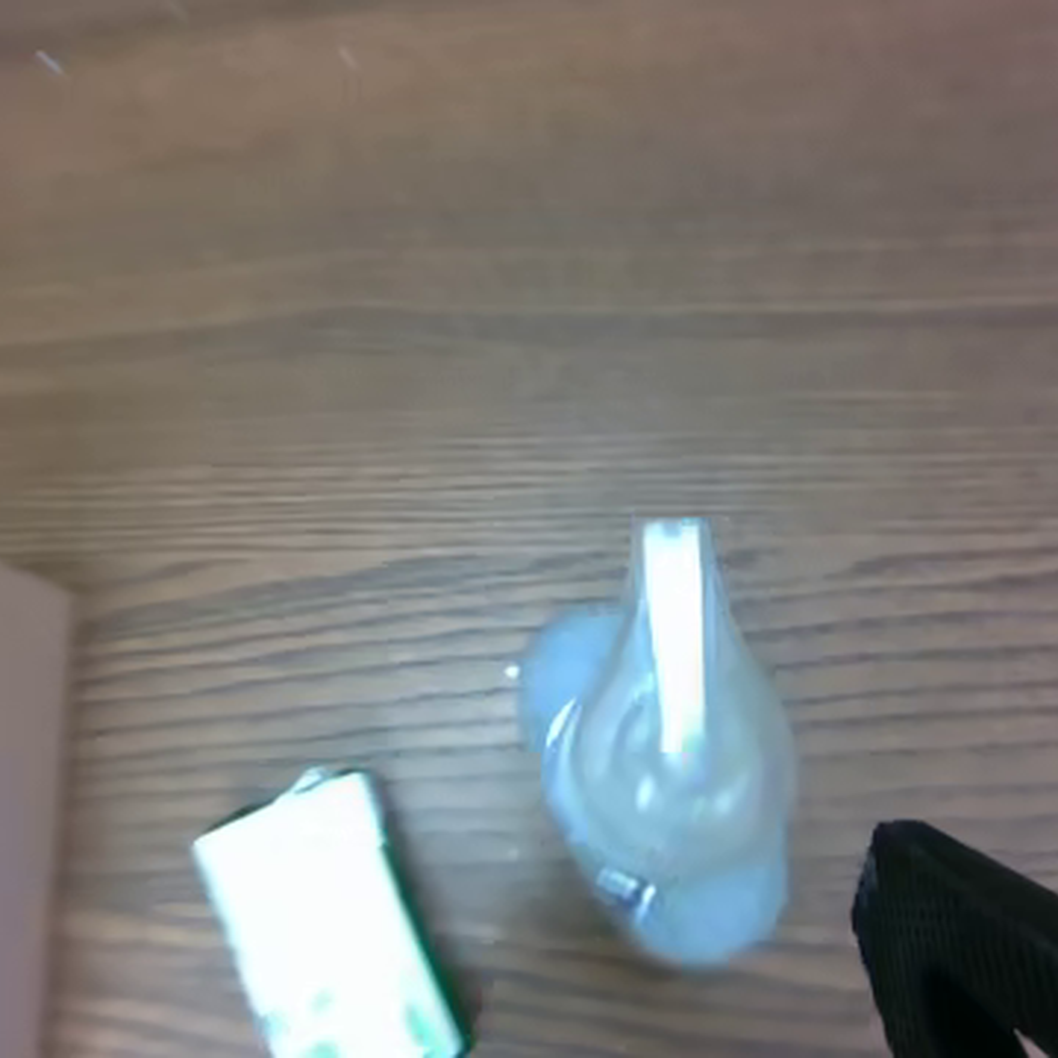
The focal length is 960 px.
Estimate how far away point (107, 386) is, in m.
0.377
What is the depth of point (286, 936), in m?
0.281
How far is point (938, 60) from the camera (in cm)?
35.6
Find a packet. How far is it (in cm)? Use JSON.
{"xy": [336, 918], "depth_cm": 28.0}
